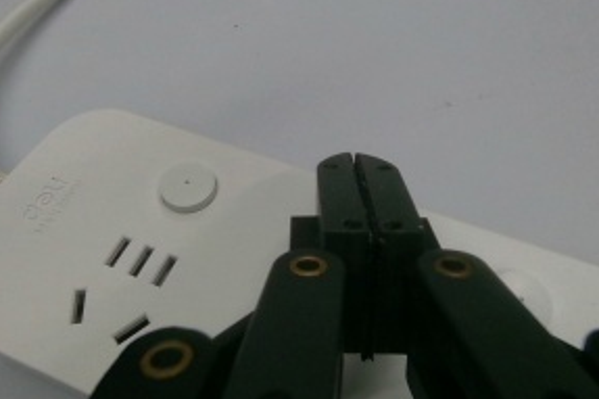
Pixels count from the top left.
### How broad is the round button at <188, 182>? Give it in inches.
Best guess: 0.6 inches.

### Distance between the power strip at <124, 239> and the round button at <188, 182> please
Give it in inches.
Roughly 0.8 inches in a straight line.

